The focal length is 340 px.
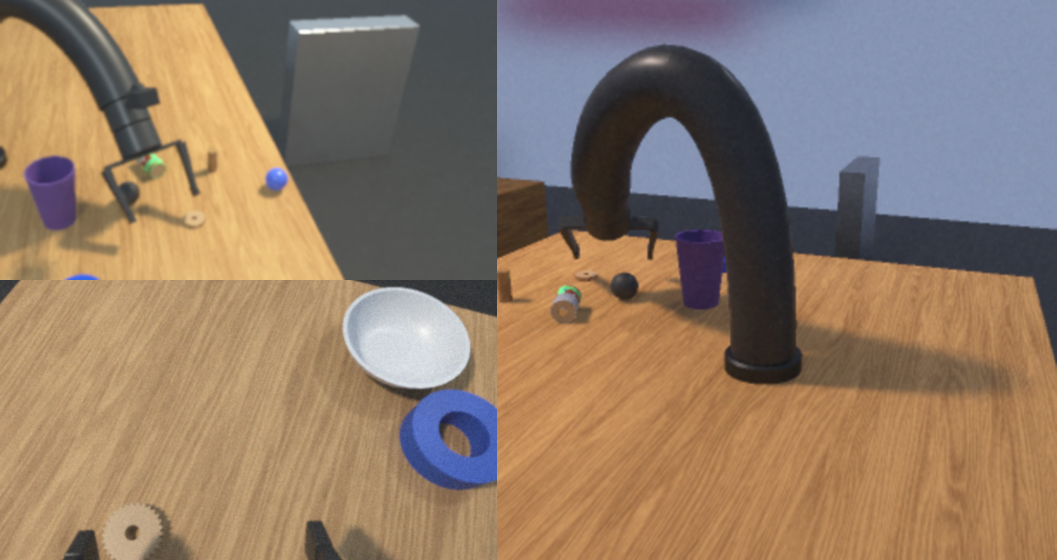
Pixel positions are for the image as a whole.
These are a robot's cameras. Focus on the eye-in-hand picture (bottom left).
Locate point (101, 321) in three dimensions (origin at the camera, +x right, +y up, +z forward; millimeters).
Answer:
(-122, 81, 272)

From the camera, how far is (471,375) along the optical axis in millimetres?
264

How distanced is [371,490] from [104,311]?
0.249 metres

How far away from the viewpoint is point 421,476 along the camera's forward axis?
22.8 cm

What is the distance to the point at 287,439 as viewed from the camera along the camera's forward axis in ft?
0.772

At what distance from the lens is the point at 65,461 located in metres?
0.221

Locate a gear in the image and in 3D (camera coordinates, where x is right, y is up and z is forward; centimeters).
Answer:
[120, 534], at (-7.7, -6.9, 19.7)

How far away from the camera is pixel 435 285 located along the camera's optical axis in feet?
4.862

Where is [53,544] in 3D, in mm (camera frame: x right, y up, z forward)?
(-120, -76, 199)

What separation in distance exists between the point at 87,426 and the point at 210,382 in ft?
0.305

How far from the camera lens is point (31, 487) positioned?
21.3 cm

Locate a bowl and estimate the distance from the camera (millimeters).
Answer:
(405, 338), 271 millimeters

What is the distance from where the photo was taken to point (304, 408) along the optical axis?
246 millimetres

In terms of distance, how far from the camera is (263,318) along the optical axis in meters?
0.280
